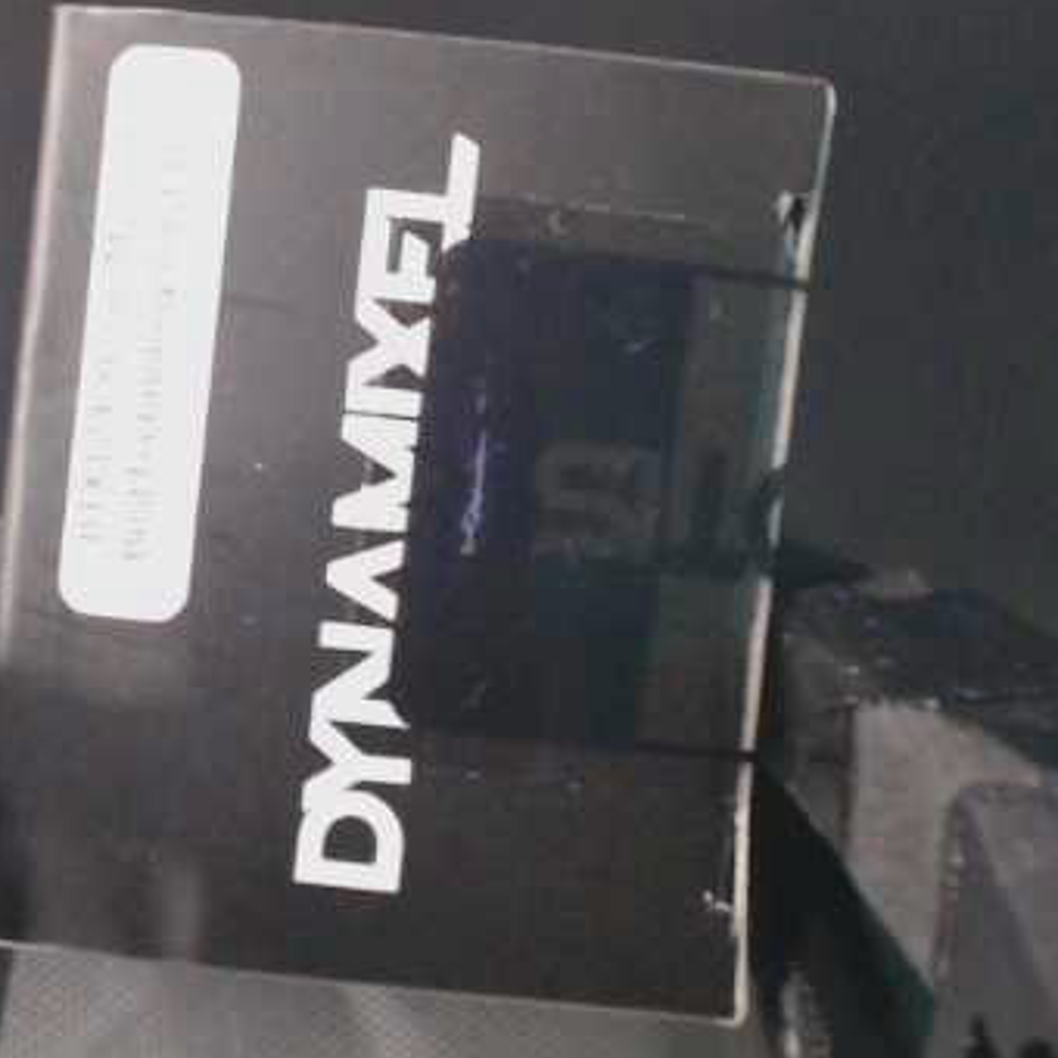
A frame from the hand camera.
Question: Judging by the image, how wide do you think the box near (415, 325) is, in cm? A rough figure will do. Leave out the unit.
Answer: 5

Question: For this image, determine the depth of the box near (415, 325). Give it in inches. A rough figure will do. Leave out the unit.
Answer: 5

